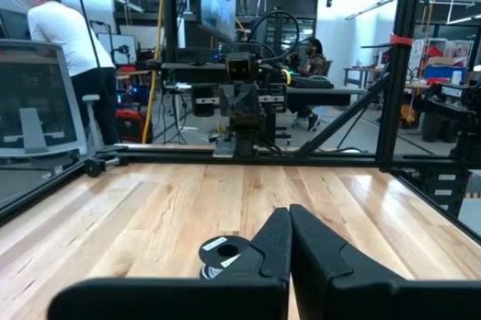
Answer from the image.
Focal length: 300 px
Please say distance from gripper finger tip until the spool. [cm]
around 28.1 cm
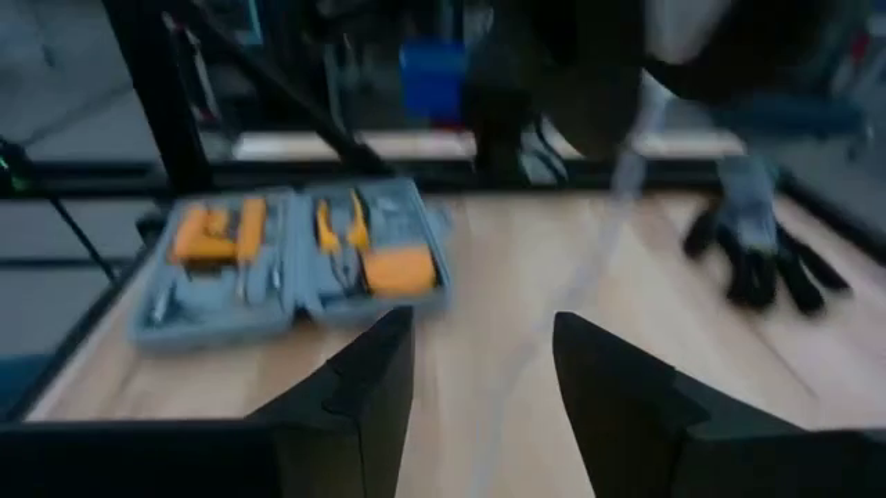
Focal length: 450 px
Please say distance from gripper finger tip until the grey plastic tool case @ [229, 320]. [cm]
around 28.4 cm
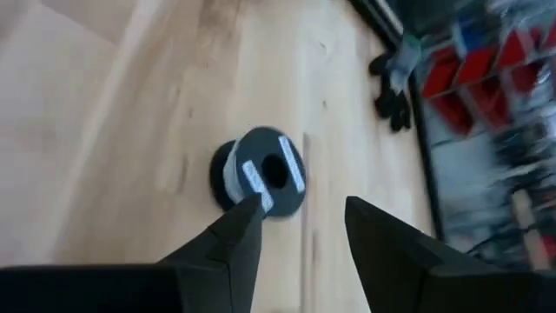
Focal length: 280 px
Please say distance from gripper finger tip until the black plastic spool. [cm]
around 9.5 cm
